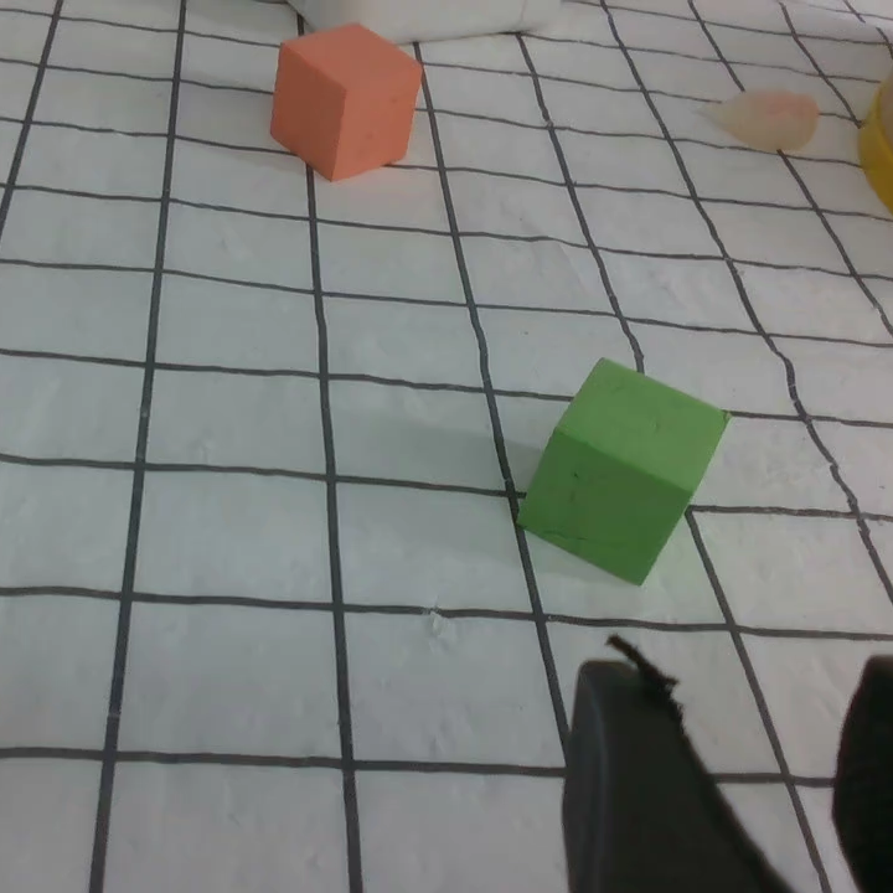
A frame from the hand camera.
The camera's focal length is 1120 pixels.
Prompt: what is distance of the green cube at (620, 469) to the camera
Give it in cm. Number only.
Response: 27

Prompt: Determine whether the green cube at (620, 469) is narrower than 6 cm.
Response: Yes

